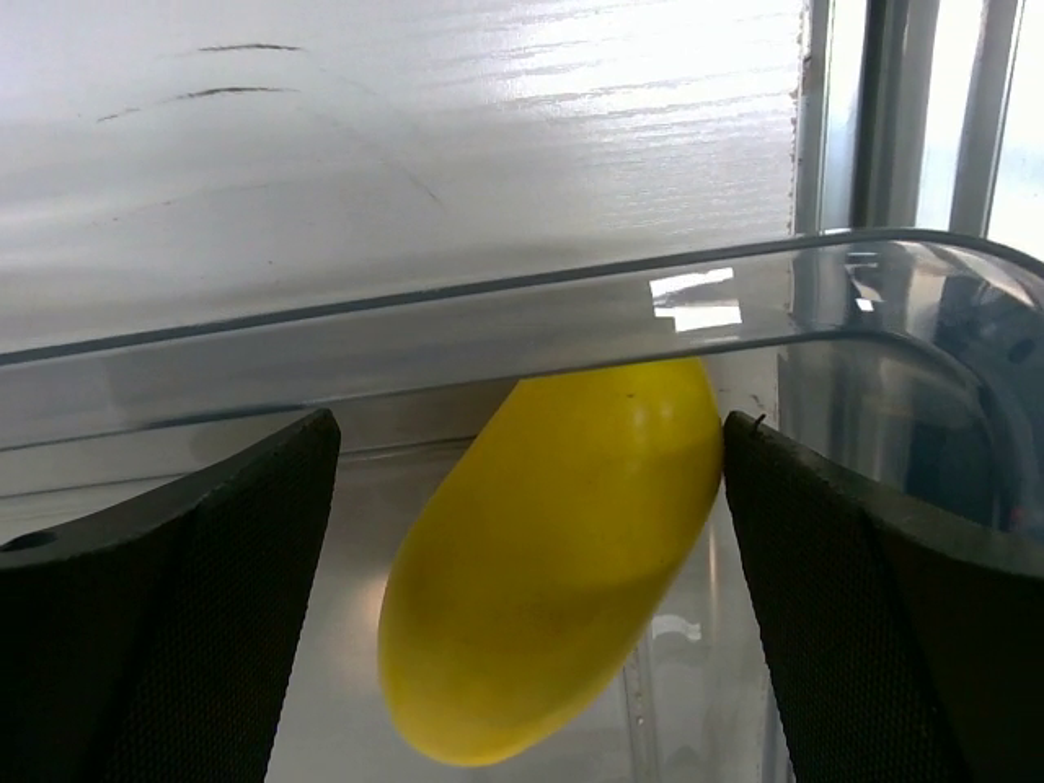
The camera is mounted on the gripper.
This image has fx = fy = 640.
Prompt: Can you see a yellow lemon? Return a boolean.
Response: true

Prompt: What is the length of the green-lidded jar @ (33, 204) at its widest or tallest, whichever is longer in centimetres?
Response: I can't spot any green-lidded jar.

